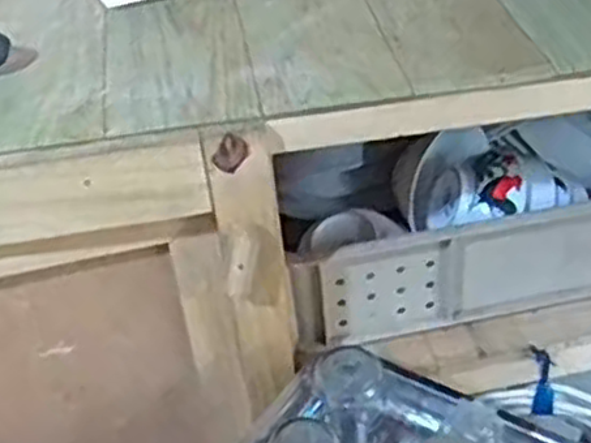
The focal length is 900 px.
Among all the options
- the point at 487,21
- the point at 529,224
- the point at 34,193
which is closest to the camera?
the point at 34,193

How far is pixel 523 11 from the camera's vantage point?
2.721 feet

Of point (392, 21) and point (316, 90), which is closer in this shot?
point (316, 90)

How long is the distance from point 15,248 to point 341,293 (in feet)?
1.061

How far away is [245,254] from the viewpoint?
2.542ft

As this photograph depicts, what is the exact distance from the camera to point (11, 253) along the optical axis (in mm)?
769

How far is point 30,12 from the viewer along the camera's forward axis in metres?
0.887

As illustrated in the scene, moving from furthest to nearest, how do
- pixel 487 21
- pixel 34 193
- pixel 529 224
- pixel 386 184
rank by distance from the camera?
pixel 386 184 > pixel 529 224 > pixel 487 21 > pixel 34 193

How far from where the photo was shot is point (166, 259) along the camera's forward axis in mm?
833

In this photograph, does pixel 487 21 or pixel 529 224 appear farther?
pixel 529 224

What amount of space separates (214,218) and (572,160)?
0.544m

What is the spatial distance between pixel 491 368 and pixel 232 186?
0.381 m

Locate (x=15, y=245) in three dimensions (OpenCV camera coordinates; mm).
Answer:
(-231, 20, 763)

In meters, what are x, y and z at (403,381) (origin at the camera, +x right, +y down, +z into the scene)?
(0.100, 0.148, 0.828)

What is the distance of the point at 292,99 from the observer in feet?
2.437

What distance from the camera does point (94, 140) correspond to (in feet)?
2.346

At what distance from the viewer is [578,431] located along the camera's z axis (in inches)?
38.90

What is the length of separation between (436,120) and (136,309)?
1.110 feet

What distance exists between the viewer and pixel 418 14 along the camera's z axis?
0.850 m

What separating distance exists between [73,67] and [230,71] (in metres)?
0.141

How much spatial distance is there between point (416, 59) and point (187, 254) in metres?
0.270

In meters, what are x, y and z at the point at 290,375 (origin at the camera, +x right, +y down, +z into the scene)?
(-0.005, 0.151, 0.885)

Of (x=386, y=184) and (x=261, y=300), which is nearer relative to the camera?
(x=261, y=300)
